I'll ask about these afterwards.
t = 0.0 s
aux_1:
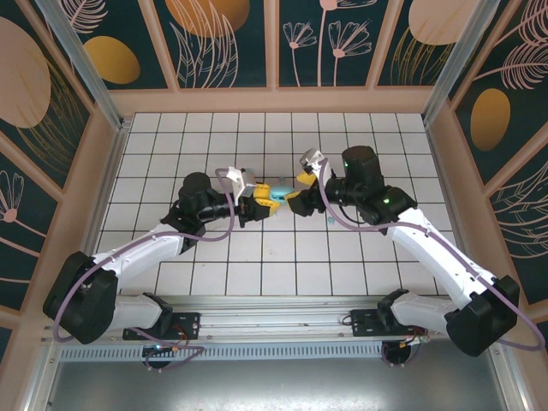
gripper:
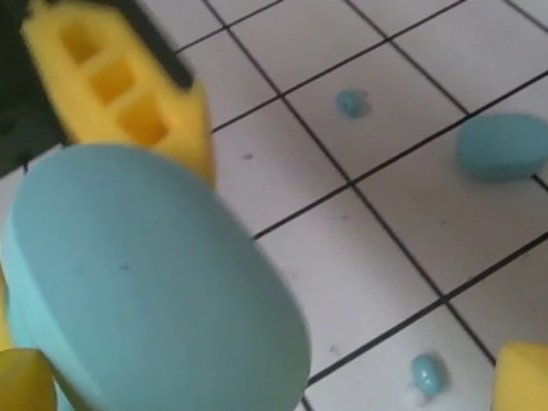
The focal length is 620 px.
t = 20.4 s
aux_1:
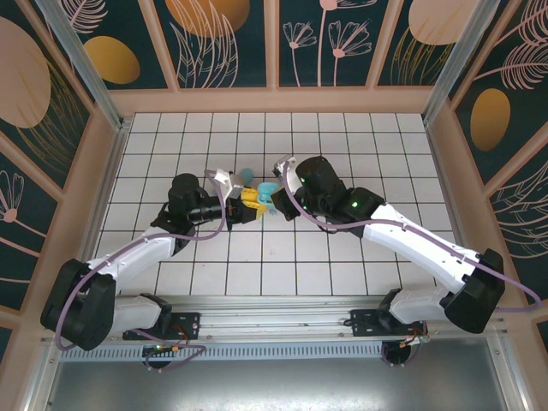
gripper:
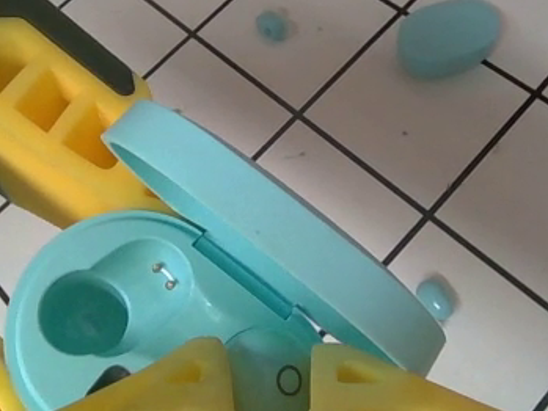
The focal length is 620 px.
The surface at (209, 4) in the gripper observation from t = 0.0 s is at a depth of 0.553 m.
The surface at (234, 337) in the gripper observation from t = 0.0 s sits 0.093 m from the camera.
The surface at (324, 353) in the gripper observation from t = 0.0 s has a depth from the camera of 0.366 m.
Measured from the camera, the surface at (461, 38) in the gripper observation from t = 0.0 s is 0.481 m away.
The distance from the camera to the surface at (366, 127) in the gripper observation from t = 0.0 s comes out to 0.448 m.
